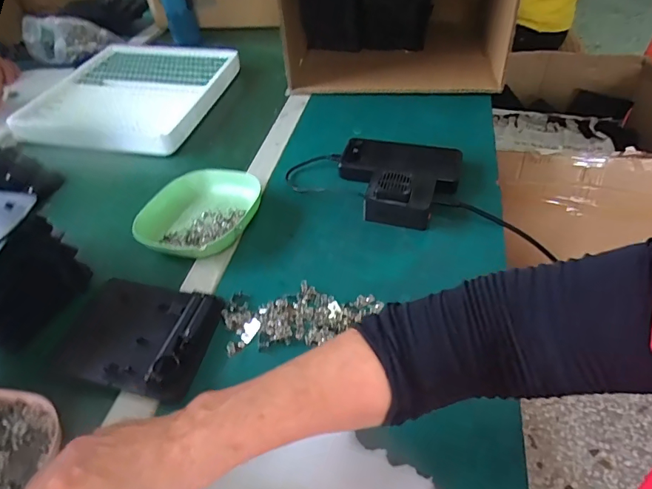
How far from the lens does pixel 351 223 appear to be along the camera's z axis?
539mm

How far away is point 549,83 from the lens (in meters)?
1.222

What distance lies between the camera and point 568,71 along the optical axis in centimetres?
118.2

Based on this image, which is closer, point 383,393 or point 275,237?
point 383,393

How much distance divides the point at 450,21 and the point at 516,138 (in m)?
0.400

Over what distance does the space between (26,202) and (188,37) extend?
2.222ft

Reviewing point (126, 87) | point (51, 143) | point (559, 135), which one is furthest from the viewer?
point (559, 135)

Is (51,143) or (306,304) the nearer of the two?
(306,304)

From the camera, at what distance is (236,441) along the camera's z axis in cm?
28.0

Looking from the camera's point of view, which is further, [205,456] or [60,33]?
[60,33]

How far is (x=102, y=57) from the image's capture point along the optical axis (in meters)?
0.861

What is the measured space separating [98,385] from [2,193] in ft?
0.728

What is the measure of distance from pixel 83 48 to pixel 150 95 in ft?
0.838

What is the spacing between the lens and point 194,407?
29.6 cm

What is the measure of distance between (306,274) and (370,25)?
0.575m

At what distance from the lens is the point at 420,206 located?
0.516 metres

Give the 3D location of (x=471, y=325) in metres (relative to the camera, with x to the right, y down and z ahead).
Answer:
(0.089, 0.050, 0.277)

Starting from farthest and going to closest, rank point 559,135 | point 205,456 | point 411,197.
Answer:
point 559,135 → point 411,197 → point 205,456

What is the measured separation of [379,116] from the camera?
70.7 centimetres

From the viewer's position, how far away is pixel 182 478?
26.8cm

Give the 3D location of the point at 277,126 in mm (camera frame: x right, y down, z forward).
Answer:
(-76, -185, 702)

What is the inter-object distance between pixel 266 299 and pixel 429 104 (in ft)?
1.483

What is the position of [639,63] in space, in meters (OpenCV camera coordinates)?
(0.800, -0.460, 1.159)
